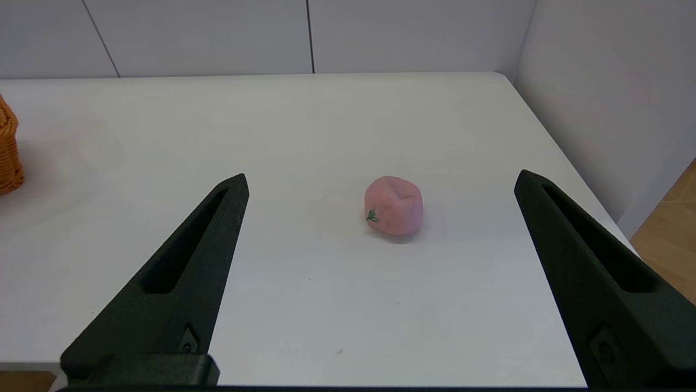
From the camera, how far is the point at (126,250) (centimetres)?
37.2 cm
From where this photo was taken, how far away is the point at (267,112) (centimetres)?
56.0 cm
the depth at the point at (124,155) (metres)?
0.491 m
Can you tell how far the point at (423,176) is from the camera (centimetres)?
44.4 cm
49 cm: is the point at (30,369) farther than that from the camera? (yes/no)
no
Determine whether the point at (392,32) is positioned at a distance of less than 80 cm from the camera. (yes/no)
yes
